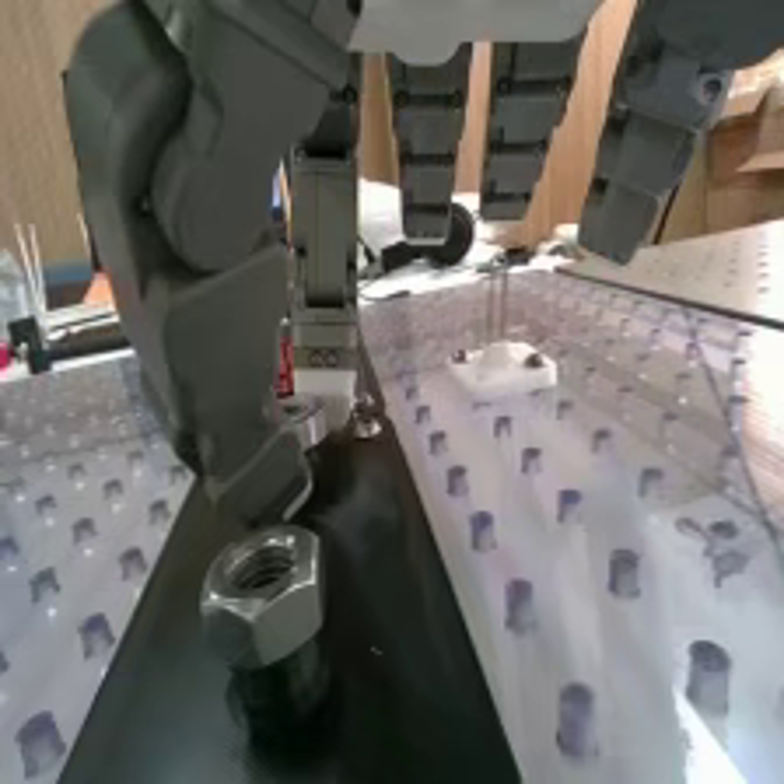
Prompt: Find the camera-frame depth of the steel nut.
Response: 7 centimetres

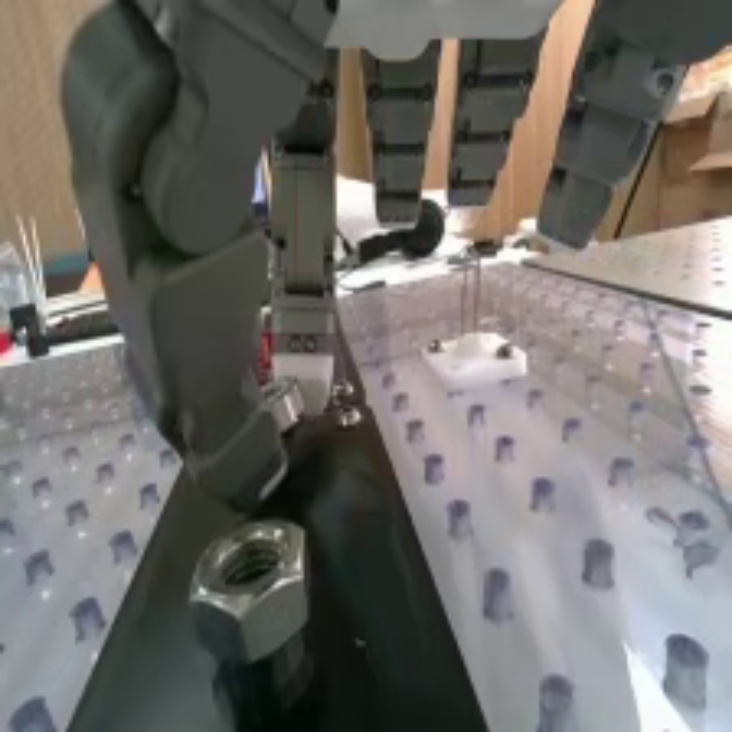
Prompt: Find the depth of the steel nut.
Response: 7 centimetres

